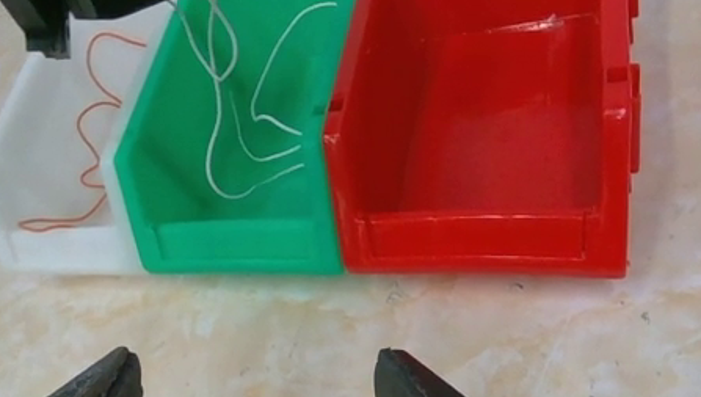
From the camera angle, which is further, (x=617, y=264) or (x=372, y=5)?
(x=372, y=5)

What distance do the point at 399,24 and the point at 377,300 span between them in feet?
0.478

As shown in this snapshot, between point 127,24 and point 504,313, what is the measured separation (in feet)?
1.012

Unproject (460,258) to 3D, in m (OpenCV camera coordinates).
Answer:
(0.047, 0.026, 0.299)

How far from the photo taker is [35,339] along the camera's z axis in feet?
1.357

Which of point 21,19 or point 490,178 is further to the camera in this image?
point 490,178

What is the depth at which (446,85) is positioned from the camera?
0.397 metres

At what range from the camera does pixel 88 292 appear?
1.373 feet

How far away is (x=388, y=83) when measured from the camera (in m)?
0.352

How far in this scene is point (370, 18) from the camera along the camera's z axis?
33.6cm

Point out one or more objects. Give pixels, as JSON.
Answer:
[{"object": "orange strand", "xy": [83, 179]}]

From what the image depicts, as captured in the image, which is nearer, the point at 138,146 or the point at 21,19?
the point at 21,19

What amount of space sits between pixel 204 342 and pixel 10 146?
0.185 meters

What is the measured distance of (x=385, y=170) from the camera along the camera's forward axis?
1.133 ft

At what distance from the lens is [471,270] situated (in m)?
0.300

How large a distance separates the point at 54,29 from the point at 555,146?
238 mm

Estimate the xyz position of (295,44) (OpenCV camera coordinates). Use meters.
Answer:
(-0.036, -0.097, 0.443)

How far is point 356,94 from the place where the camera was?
1.039ft
